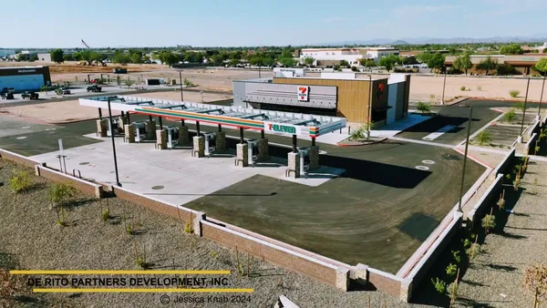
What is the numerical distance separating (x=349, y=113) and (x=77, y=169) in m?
32.8

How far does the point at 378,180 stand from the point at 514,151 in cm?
1513

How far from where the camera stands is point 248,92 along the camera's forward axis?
58281 millimetres

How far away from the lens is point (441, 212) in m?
25.5

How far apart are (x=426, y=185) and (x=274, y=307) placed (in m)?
18.3

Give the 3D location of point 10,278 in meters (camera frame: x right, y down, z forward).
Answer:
(-13.15, 6.22, 20.11)

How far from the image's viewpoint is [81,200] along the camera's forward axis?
28203mm

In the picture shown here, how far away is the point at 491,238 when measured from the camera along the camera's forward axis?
22156 millimetres

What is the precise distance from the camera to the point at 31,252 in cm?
2300

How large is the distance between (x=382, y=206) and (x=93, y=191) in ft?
66.5

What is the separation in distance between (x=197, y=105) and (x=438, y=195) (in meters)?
25.3

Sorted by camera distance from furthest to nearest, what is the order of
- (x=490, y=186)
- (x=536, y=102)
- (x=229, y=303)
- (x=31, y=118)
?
1. (x=536, y=102)
2. (x=31, y=118)
3. (x=490, y=186)
4. (x=229, y=303)

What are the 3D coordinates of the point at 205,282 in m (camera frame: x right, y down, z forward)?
(-3.20, 6.03, 18.94)

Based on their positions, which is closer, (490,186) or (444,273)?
(444,273)

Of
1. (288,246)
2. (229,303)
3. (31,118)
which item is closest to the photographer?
(229,303)

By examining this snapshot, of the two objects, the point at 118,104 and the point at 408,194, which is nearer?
the point at 408,194

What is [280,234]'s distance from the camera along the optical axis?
2264 cm

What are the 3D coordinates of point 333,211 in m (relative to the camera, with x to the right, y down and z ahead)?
(3.82, 3.70, 25.72)

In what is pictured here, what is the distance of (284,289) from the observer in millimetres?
17797

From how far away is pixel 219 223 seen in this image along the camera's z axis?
23812 mm

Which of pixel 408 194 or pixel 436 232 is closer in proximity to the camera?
pixel 436 232

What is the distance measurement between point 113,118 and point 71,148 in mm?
11780

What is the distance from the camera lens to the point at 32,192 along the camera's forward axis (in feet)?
98.8
